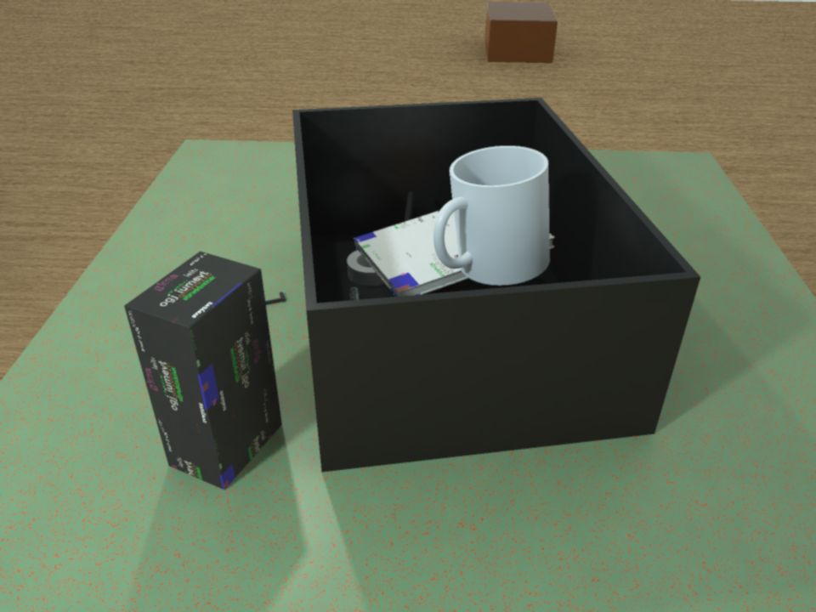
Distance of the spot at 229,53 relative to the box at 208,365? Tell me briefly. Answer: Roughly 3616 millimeters.
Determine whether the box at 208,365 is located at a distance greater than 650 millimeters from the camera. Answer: No
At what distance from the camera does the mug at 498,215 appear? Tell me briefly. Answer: Its depth is about 611 millimeters.
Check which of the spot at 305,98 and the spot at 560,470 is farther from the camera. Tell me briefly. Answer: The spot at 305,98.
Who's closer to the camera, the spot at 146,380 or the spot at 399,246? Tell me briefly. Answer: The spot at 146,380, by the look of it.
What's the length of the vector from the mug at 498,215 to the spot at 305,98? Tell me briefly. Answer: Looks like 2798 millimeters.
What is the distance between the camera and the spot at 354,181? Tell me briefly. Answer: About 883 millimeters from the camera.
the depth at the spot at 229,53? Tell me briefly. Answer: I'd say 3767 millimeters.
